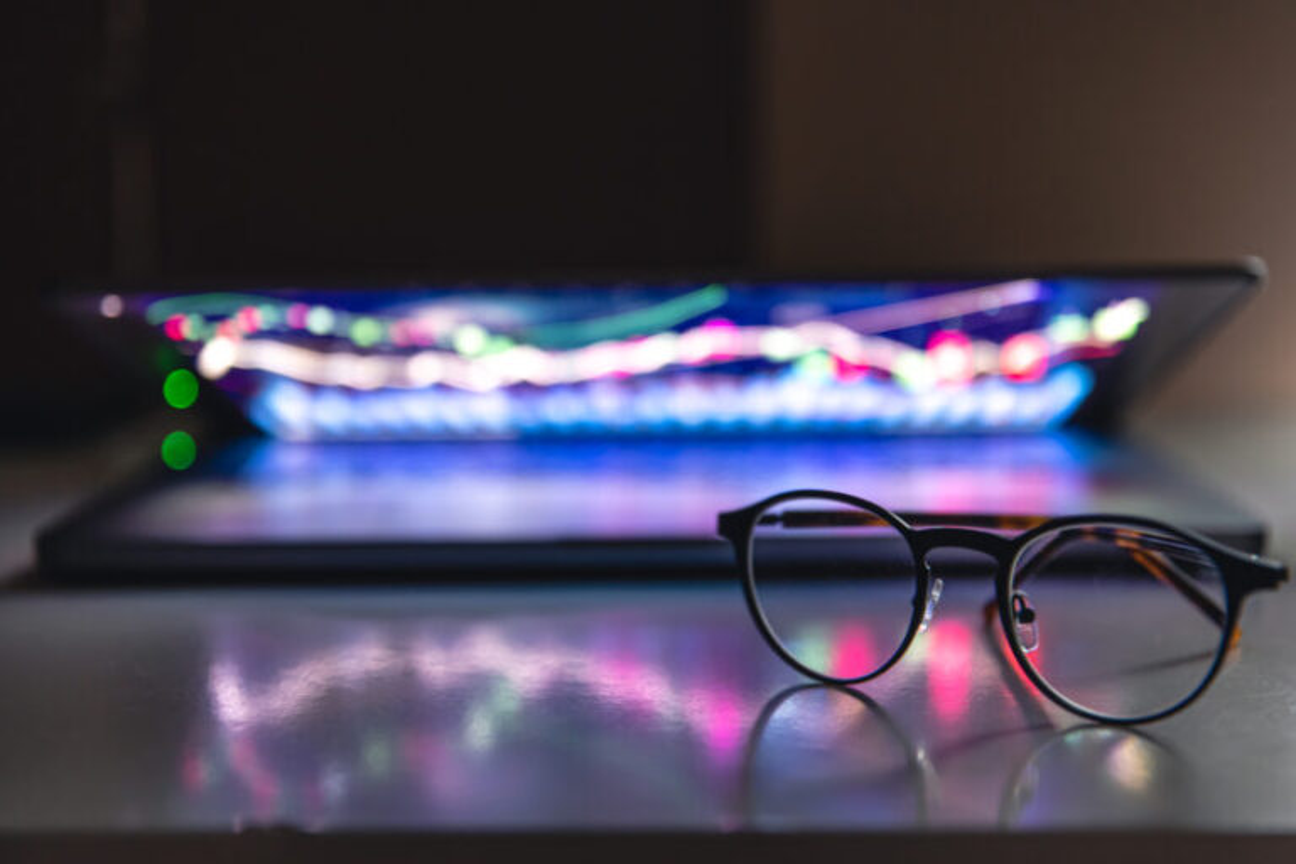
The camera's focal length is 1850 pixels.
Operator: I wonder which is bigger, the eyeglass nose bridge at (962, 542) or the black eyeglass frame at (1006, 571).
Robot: black eyeglass frame
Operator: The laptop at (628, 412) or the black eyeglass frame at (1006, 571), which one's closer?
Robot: black eyeglass frame
